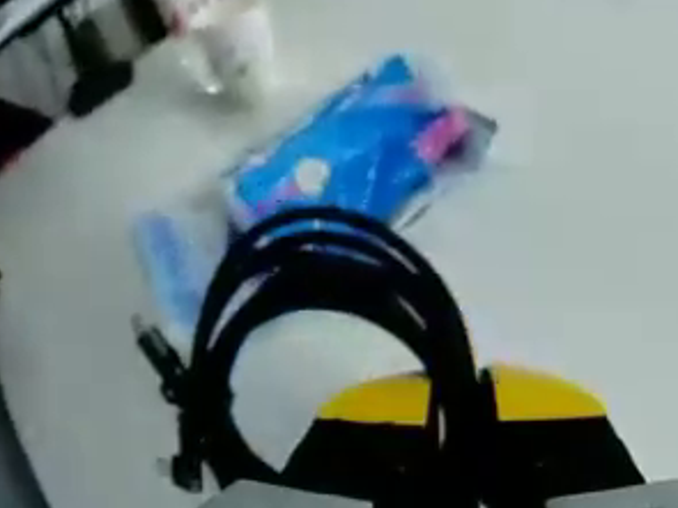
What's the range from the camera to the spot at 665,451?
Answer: 14.2 centimetres
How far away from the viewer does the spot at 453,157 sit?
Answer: 25.6 centimetres
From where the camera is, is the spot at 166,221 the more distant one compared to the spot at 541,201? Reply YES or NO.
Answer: YES
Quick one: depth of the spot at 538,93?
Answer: 28.7 centimetres
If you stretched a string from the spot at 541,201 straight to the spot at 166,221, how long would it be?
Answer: 22.2 centimetres
